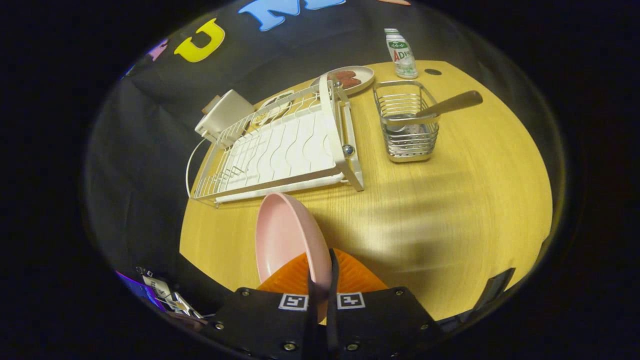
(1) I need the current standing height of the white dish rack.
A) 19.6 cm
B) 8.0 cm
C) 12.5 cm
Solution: C)
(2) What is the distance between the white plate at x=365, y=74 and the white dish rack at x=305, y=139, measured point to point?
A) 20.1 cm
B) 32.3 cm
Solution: B)
